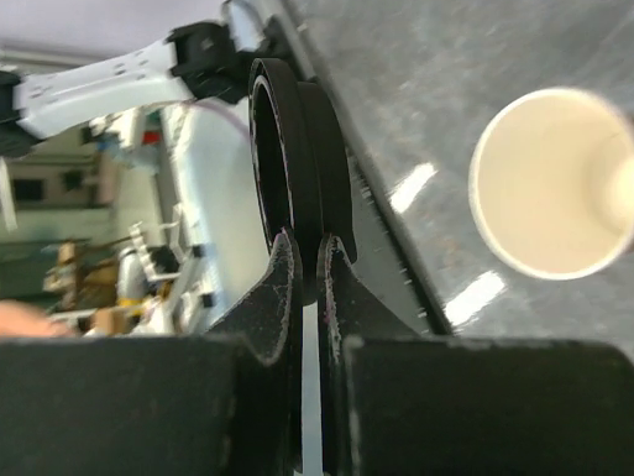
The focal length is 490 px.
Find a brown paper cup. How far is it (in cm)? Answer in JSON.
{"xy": [579, 184], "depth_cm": 29.0}
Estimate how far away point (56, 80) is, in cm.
55.7
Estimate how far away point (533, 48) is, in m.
0.33
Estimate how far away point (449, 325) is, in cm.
40.0
